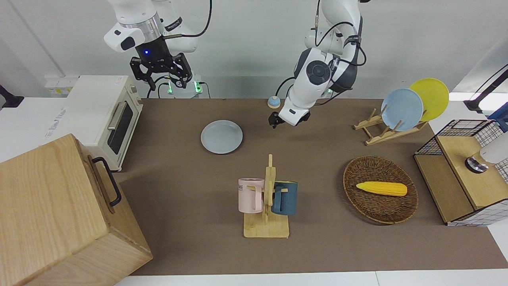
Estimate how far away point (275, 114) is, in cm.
87.0
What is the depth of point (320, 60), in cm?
66.4
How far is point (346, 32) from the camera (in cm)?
78.0
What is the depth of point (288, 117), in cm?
76.8
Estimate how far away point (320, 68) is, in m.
0.659
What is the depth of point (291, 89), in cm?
76.1
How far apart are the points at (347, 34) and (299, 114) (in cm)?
29.8
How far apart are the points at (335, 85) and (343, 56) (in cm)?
11.2
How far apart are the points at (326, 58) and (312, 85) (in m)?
0.119
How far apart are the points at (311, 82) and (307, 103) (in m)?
0.096
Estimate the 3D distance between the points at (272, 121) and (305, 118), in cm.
13.5
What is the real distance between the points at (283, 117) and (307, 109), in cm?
8.2
